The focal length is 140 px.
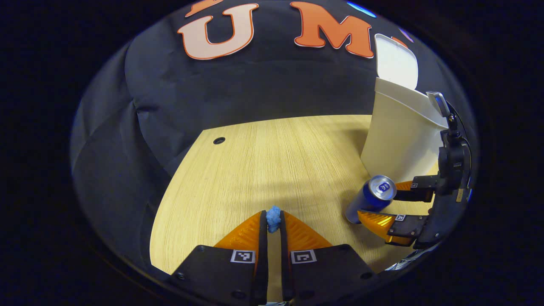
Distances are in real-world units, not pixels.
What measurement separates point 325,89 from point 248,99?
31.2cm

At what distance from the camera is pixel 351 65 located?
1.171 ft

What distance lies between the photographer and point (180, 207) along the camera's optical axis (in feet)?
0.898

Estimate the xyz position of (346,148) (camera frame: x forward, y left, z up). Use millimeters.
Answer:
(370, -226, 24)

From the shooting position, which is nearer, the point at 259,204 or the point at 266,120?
the point at 259,204

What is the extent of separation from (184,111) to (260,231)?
1.947 feet

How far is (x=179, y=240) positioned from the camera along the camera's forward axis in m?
0.197

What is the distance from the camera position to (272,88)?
17.80 inches

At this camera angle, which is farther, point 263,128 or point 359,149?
point 263,128

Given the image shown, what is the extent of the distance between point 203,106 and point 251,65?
0.887 feet

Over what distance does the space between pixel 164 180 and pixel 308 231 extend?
626 millimetres

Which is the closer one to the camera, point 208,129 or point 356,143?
point 356,143

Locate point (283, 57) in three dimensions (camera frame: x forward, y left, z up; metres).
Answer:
(0.352, -0.040, 0.386)

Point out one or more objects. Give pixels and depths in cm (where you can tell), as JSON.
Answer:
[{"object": "white garbage bin", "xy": [399, 132]}, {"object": "table", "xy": [263, 161], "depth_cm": 37.5}]

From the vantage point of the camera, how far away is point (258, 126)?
527 millimetres

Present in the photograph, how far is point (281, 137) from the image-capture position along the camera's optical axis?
0.445 metres

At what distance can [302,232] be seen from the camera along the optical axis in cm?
9.2

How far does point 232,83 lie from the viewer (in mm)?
421
